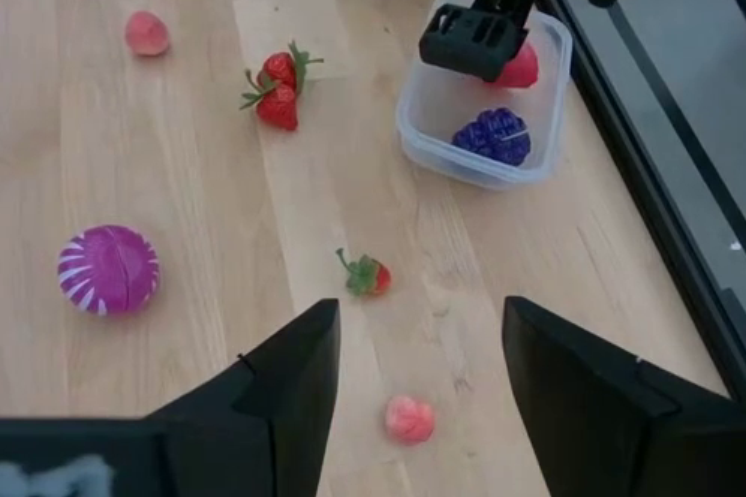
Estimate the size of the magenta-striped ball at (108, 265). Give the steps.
True size: about 5.3 cm
Opposite edges: (108, 225), (108, 313)
Apparent size = 313 - 225 = 88 px
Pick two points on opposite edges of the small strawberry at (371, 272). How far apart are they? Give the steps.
True size: about 2.9 cm
Opposite edges: (346, 272), (388, 272)
Apparent size = 388 - 346 = 42 px
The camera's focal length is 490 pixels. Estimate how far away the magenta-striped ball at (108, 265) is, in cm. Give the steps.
Depth = focal length * true size / apparent size = 490 * 5.3 / 88 = 29.5 cm
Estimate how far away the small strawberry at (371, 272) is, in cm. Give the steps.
Depth = focal length * true size / apparent size = 490 * 2.9 / 42 = 33.8 cm
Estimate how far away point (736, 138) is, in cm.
169.9
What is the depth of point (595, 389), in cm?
6.8
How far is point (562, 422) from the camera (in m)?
0.08
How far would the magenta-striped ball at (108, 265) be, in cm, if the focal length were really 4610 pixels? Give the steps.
Depth = focal length * true size / apparent size = 4610 * 5.3 / 88 = 277.6 cm
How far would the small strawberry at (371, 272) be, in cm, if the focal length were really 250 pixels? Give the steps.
Depth = focal length * true size / apparent size = 250 * 2.9 / 42 = 17.3 cm
